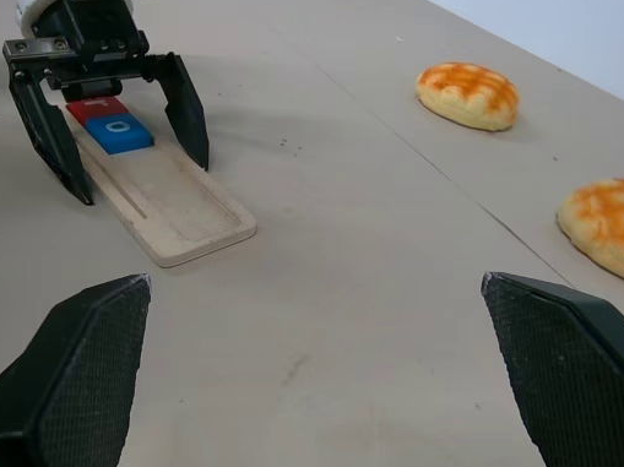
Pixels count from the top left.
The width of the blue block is 3 cm.
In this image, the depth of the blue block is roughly 30 cm.
